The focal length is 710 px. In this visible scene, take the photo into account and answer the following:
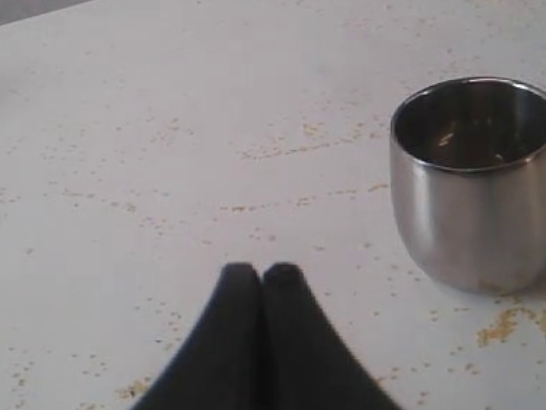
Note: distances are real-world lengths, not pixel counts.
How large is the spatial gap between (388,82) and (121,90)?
0.666 feet

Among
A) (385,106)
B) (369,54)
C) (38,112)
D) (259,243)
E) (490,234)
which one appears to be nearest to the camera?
(490,234)

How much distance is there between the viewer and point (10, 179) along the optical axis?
18.60 inches

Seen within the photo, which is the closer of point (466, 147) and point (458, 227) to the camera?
point (458, 227)

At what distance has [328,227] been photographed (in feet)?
1.22

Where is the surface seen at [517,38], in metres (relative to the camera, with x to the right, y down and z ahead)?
(0.161, -0.110, 0.470)

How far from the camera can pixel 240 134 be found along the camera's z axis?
453 mm

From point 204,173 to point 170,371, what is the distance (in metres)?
0.35

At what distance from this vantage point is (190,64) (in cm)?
54.2

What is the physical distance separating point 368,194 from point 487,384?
124mm

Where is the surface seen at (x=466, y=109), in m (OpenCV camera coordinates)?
(0.087, -0.043, 0.320)

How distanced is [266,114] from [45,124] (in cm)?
17.2

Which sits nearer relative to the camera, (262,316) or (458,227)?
(262,316)

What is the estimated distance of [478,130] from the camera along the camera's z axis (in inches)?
12.75

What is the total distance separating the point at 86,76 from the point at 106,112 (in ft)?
0.23

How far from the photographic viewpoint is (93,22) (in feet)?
2.15

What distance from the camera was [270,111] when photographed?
0.47 m

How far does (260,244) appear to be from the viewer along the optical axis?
373mm

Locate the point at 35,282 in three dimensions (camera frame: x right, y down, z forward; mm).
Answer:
(-128, 42, 391)

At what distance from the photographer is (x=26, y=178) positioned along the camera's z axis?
18.48 inches

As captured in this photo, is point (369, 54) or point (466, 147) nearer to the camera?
point (466, 147)

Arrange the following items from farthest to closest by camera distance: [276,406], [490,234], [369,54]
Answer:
[369,54] → [490,234] → [276,406]

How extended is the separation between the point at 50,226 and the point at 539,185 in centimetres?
27.6
